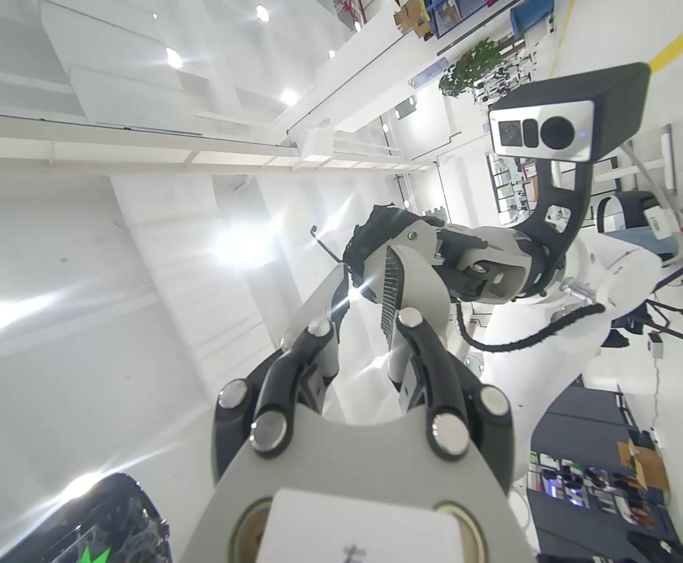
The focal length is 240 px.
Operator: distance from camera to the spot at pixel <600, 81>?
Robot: About 0.113 m.
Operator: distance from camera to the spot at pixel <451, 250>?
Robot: About 0.141 m.
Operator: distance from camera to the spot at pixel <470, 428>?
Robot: About 0.064 m.
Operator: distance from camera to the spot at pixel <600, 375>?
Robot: About 4.295 m.
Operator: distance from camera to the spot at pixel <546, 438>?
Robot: About 4.245 m.
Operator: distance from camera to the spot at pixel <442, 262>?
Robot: About 0.141 m.
